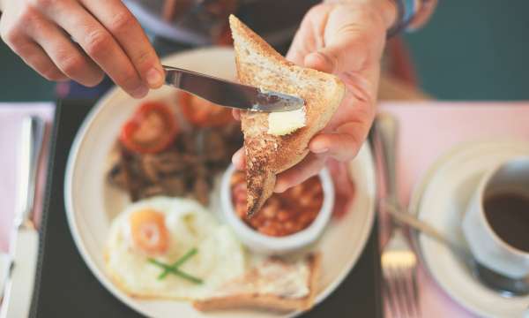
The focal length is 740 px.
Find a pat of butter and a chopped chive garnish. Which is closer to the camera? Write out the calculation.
Pat of butter: at (286, 122), depth ~ 50.9 cm
Chopped chive garnish: at (175, 267), depth ~ 61.1 cm
Depths: 50.9 < 61.1
Closer: pat of butter
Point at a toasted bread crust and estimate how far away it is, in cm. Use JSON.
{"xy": [256, 124], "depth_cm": 51.4}
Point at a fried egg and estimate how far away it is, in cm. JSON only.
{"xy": [167, 246], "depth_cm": 61.8}
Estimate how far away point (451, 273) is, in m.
0.594
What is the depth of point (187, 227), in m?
0.634
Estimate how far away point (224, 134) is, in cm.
67.1
